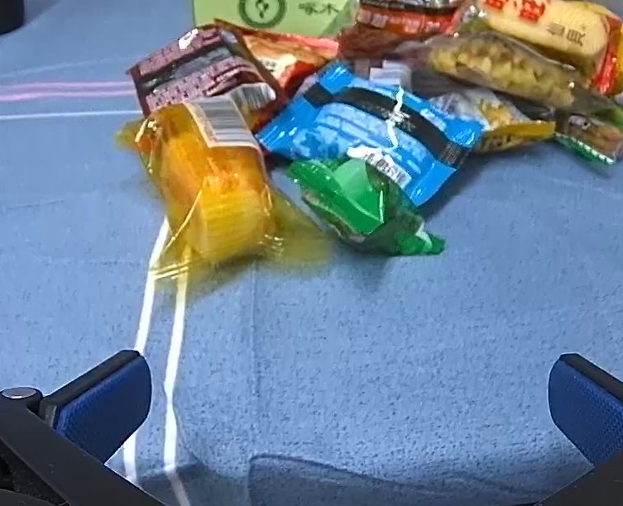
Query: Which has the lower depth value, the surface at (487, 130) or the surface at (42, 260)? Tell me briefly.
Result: Closer: the surface at (42, 260)
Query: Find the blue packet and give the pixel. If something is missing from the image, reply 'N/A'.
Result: (366, 129)
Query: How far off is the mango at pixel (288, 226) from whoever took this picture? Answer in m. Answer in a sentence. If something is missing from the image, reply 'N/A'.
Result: N/A
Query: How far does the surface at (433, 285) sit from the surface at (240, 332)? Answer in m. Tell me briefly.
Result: 0.082 meters
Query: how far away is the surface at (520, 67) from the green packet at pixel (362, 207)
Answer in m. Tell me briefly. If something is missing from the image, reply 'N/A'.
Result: Somewhere around 0.153 meters.
